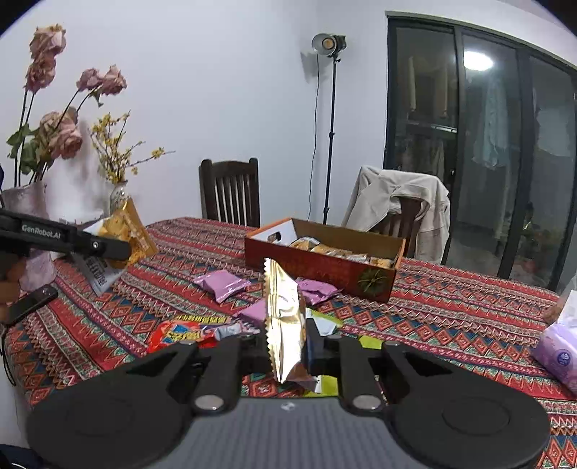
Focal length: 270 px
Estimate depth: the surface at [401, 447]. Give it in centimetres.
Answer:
4.0
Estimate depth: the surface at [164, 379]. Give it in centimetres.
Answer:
6.2
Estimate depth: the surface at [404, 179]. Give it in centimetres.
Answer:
121.2
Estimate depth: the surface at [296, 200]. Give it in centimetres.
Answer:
182.5
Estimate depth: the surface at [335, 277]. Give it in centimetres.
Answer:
50.7
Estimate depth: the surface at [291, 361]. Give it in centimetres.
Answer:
10.8
